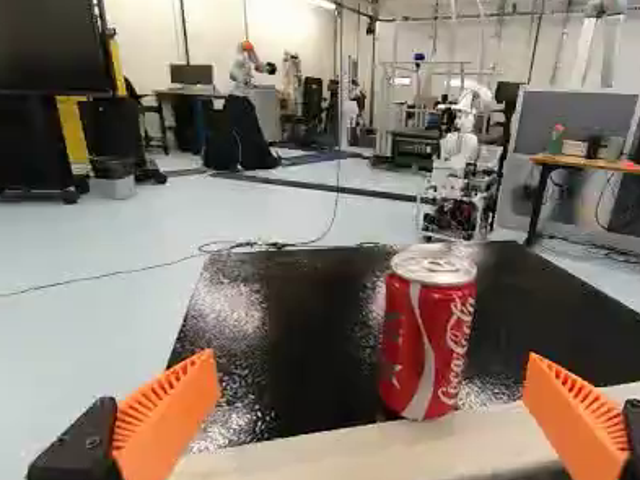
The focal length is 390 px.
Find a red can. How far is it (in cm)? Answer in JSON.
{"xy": [430, 285], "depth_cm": 22.4}
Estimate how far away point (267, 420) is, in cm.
27.0
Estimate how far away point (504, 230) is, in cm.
368.7
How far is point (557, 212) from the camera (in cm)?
346.6
